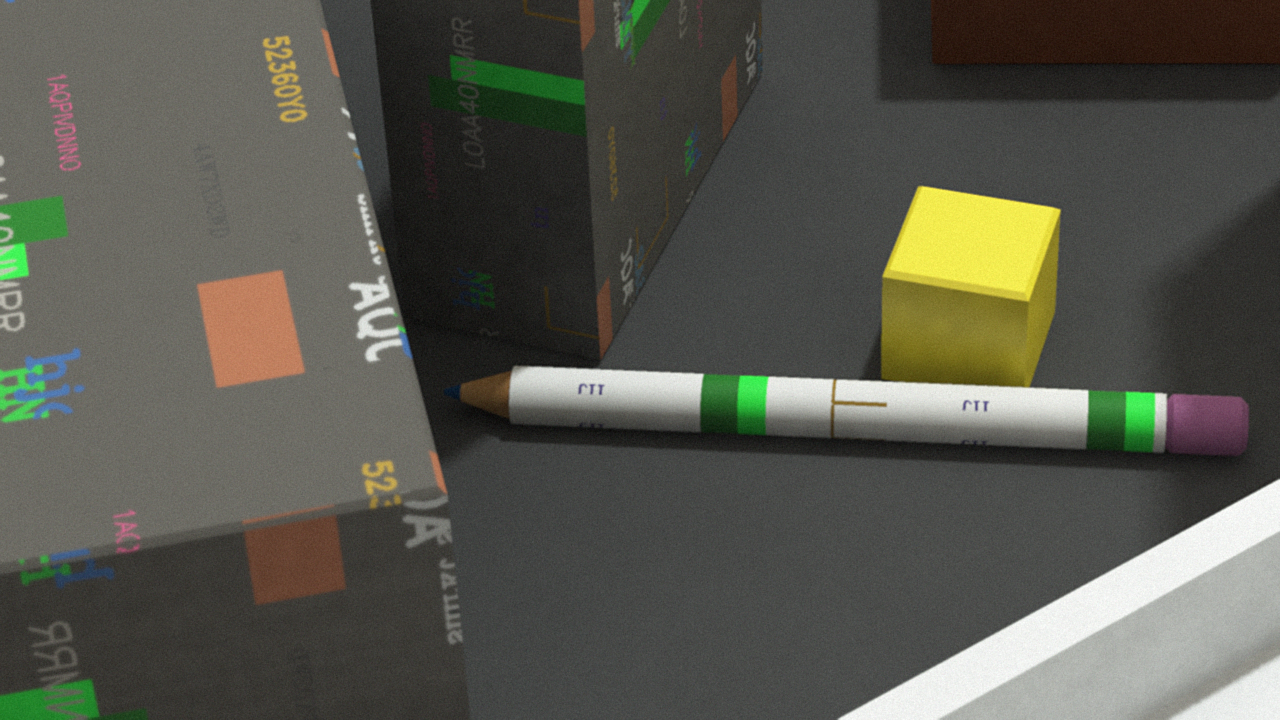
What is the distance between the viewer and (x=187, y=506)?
37.6 centimetres

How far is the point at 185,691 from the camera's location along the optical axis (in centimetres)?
38.7

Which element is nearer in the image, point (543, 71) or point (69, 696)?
point (69, 696)

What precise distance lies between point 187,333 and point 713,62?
14.5cm

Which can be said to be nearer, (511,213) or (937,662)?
(937,662)

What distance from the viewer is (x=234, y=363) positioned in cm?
39.3

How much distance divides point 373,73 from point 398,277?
51 millimetres

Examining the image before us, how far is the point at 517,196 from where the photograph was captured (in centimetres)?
48.2

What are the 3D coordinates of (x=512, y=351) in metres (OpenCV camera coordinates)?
(-0.018, -0.001, 0.501)

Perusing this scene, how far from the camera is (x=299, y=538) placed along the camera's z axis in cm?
37.6

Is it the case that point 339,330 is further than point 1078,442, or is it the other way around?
point 1078,442

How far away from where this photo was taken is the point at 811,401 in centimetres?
47.9

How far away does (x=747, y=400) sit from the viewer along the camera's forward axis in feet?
1.574

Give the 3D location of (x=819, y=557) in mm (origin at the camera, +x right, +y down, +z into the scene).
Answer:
(24, 27, 467)

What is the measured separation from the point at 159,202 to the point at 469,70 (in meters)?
0.068

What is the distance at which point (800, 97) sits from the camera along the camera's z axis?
54.3 centimetres

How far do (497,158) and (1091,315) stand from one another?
3.57 inches

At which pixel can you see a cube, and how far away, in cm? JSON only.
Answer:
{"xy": [969, 291], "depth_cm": 47.6}
